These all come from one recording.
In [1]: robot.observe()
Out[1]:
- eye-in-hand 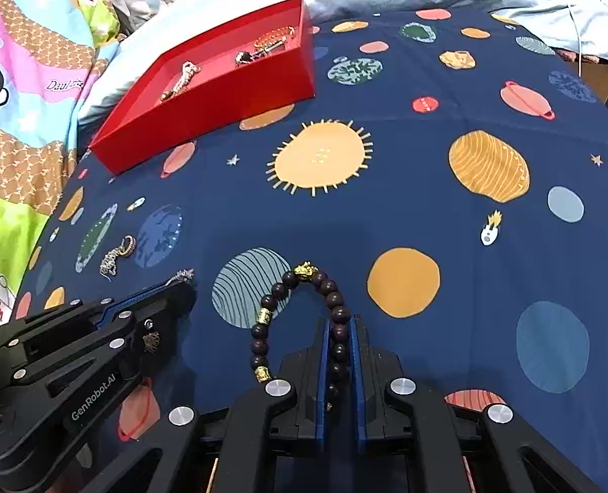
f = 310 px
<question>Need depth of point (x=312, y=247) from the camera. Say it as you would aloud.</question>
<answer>Seventeen centimetres.</answer>
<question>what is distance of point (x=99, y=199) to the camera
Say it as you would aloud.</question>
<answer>Twenty-nine centimetres.</answer>
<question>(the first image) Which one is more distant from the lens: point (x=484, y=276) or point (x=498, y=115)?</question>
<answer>Point (x=498, y=115).</answer>
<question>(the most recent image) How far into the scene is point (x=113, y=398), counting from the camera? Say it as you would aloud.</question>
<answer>Eight centimetres.</answer>
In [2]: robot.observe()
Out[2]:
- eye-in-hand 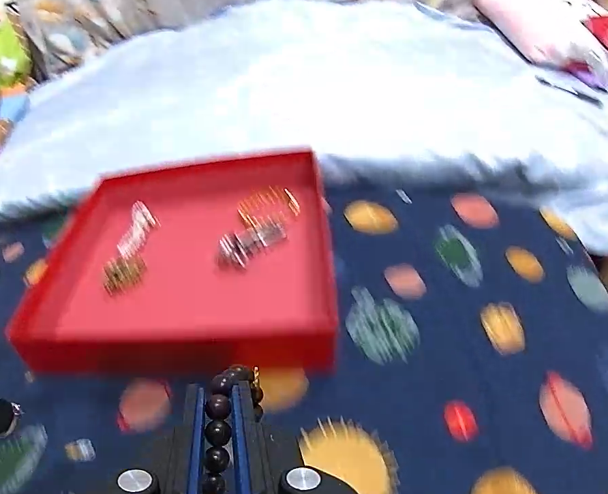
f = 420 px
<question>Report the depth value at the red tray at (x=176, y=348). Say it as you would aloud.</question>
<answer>Twenty-five centimetres.</answer>
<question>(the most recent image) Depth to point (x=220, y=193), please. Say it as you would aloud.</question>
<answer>Forty-five centimetres.</answer>
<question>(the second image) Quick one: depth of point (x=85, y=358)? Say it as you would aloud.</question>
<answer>Twenty-six centimetres.</answer>
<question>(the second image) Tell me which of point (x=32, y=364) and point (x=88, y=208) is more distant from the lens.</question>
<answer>Point (x=88, y=208).</answer>
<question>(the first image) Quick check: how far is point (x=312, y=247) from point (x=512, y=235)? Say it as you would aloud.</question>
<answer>Ten centimetres.</answer>
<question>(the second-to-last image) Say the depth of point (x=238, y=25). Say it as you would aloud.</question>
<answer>Thirty-seven centimetres.</answer>
